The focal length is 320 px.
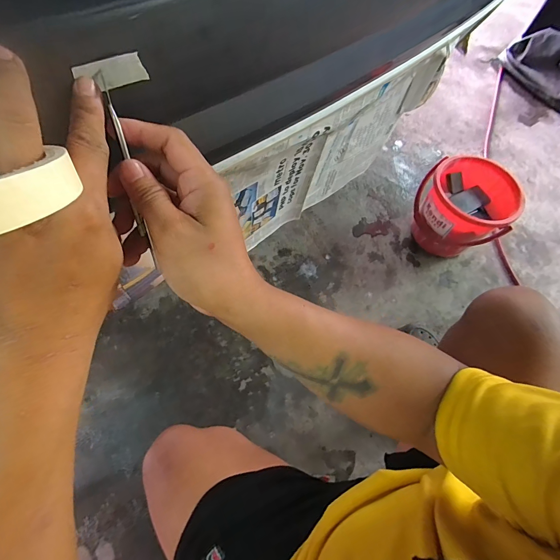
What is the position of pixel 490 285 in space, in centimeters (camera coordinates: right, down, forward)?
(66.7, 1.8, 100.7)

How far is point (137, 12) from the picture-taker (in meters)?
0.191

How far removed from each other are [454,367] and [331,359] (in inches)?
5.18

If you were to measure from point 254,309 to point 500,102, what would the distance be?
1.901m

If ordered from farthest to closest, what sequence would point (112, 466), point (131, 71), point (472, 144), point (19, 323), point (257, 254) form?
point (472, 144)
point (257, 254)
point (112, 466)
point (131, 71)
point (19, 323)

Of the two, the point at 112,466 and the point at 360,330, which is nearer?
the point at 360,330

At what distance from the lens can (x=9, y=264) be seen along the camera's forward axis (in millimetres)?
165

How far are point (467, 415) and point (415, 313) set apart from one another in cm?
72.2

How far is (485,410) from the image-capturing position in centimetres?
25.0

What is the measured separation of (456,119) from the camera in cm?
139.0

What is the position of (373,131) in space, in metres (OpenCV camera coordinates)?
(0.186, -0.295, 0.630)

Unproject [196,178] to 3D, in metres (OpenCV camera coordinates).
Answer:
(-0.059, -0.071, 0.222)

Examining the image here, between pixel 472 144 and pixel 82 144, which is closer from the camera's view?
pixel 82 144

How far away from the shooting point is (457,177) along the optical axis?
3.148ft

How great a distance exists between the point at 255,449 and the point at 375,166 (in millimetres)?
1072

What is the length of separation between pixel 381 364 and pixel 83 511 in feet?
2.539

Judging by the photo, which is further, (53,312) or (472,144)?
(472,144)

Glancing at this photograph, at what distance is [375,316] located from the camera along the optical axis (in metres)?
0.924

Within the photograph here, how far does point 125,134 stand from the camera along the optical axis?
0.218 m

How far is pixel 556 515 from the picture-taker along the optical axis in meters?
0.199

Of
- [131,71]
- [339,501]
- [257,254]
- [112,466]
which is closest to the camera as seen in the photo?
[131,71]

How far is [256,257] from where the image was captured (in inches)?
38.43

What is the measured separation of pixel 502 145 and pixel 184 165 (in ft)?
5.144
